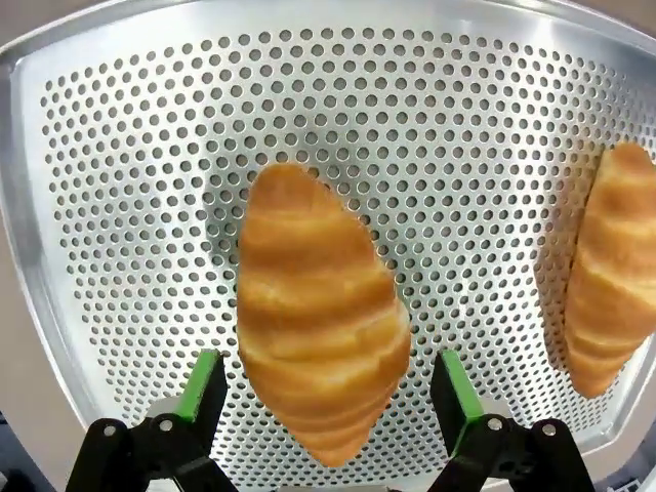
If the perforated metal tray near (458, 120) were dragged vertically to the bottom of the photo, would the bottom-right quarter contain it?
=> yes
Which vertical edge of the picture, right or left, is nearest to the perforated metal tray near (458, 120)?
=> right
